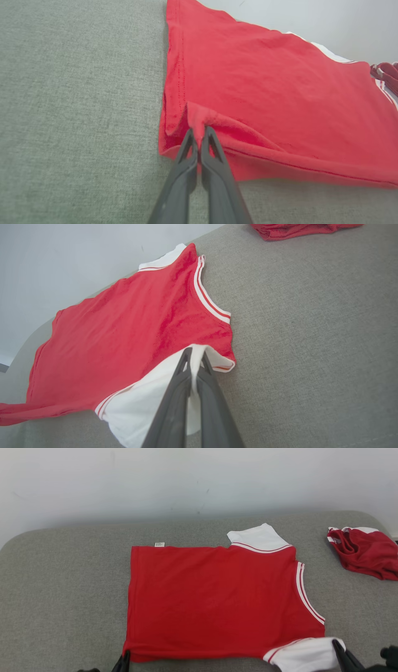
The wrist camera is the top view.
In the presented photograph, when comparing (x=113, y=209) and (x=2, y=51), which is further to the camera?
(x=2, y=51)

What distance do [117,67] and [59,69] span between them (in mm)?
45

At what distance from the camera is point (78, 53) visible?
176 millimetres

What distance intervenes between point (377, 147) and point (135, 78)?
0.303 m

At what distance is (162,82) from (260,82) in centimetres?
12.4

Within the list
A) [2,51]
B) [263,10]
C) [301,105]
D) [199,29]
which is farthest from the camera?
[263,10]

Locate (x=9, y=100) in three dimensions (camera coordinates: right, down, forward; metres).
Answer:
(-0.129, -0.009, 0.129)

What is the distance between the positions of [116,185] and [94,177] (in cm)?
1.4

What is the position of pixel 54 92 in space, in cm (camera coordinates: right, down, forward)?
(-10.7, -1.5, 14.4)

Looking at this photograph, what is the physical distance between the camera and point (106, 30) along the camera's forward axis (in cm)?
21.1

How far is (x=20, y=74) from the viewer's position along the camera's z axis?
0.144m

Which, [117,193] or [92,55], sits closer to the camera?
[117,193]

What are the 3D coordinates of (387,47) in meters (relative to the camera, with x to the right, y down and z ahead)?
(0.727, -0.248, 0.749)

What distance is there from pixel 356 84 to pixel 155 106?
0.356 meters

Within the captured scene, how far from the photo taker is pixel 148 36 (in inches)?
9.05

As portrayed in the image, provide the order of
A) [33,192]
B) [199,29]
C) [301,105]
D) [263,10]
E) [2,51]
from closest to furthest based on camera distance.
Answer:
[33,192]
[2,51]
[301,105]
[199,29]
[263,10]

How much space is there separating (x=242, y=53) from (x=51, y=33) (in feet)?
0.712

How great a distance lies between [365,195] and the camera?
0.186 metres

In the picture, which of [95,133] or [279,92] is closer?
[95,133]

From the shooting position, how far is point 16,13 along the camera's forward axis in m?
0.187

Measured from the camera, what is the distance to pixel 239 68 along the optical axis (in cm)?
24.9

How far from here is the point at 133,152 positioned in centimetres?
13.6

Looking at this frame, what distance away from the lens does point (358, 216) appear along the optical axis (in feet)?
0.555
